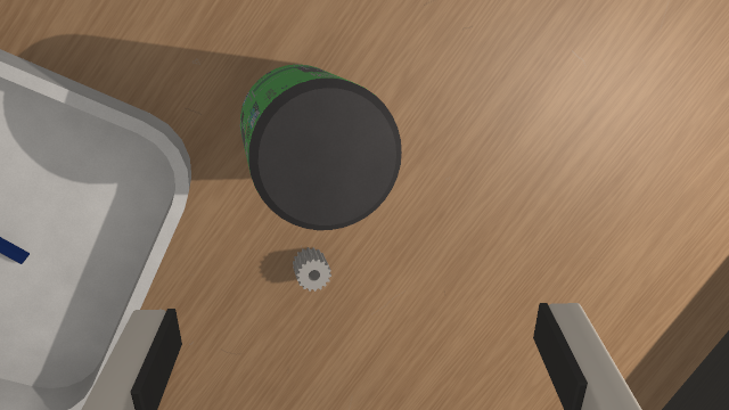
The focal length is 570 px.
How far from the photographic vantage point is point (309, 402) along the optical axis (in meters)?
0.434

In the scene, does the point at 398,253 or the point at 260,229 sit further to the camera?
the point at 398,253

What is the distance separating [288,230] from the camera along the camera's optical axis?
38.9 cm

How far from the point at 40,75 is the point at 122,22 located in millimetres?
55

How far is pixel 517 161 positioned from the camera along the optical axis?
0.416 meters

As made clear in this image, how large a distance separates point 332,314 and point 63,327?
0.584 feet

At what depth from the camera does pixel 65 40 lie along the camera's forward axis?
0.323 m

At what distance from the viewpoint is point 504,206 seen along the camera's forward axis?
42.5 cm

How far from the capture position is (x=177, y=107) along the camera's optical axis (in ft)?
1.143

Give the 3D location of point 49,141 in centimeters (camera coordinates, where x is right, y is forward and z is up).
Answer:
(-18.5, 33.4, 3.7)

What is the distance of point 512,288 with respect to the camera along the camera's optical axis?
0.448m

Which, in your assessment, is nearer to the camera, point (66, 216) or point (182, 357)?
point (66, 216)

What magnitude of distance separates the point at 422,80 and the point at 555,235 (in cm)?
16.6

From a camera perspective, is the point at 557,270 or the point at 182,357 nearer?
the point at 182,357

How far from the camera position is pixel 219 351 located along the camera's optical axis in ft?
1.322

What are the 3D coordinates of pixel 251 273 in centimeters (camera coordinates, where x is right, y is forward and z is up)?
(-7.8, 39.2, -4.8)

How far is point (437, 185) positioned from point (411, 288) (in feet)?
0.267
